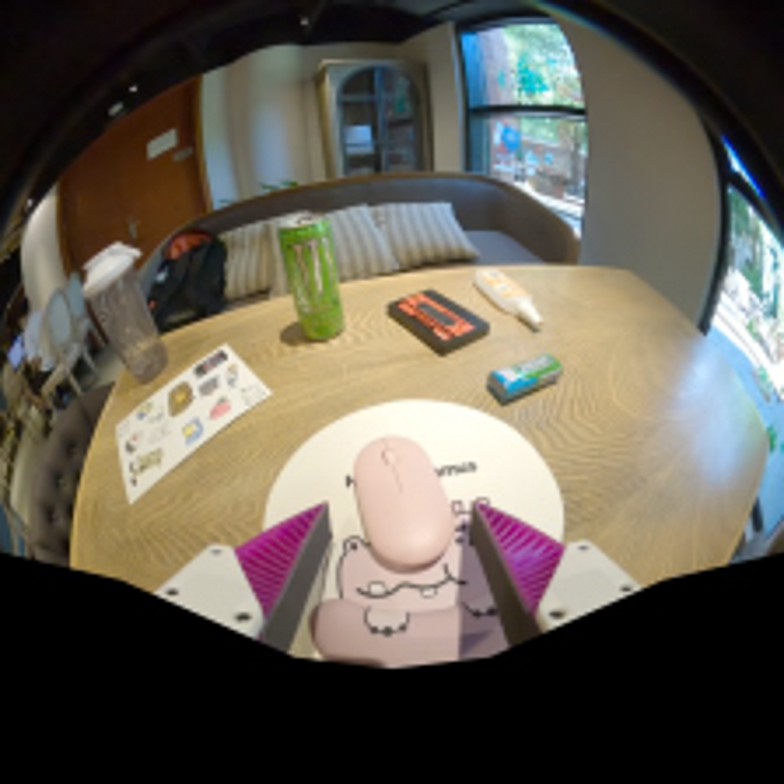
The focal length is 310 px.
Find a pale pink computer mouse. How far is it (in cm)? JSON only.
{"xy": [404, 505], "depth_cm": 19.1}
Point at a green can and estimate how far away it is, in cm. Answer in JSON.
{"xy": [306, 239], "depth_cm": 28.0}
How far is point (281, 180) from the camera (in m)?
2.036
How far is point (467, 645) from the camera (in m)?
0.125
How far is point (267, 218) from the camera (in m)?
1.152
